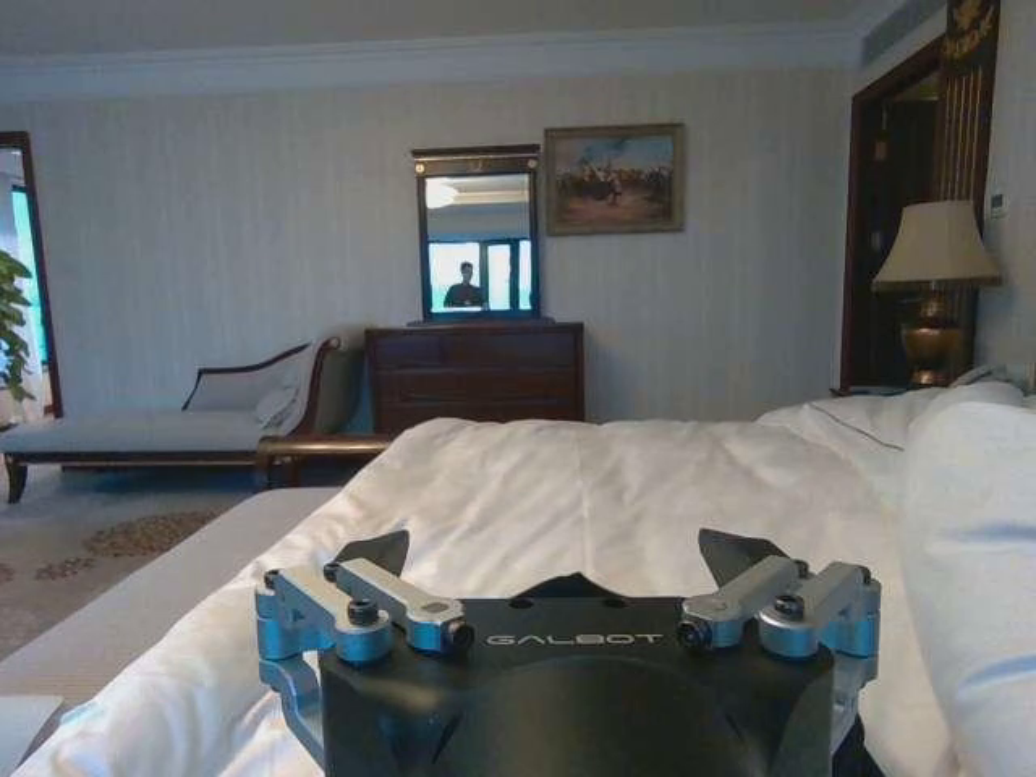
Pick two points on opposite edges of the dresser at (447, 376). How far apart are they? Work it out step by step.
True size ≈ 111.6 cm
Edge pixels: (372, 382), (582, 367)
Apparent size = √((582 - 372)² + (382 - 367)²) = 211 px
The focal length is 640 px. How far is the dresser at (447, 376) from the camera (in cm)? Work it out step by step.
Distance = focal length × true size / apparent size = 640 × 111.6 / 211 = 338.5 cm
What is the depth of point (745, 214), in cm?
368.1
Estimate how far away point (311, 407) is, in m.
3.204
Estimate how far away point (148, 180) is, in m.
3.780
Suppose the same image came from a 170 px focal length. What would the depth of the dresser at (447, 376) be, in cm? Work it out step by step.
Distance = focal length × true size / apparent size = 170 × 111.6 / 211 = 89.9 cm
